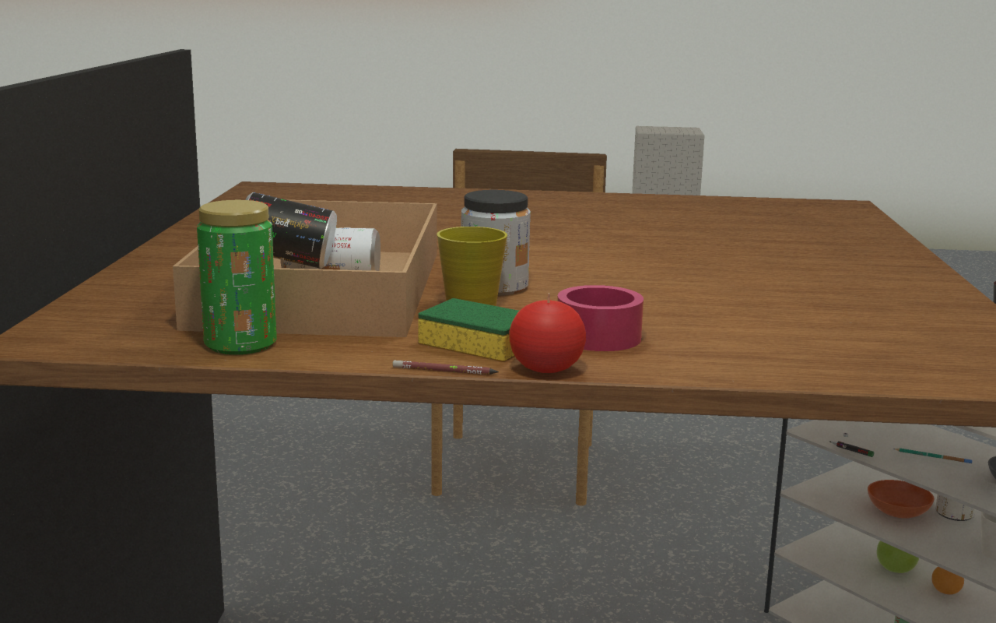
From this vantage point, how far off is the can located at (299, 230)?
around 1.39 meters
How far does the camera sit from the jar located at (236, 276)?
around 1.18 meters
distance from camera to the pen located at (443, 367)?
around 1.17 meters
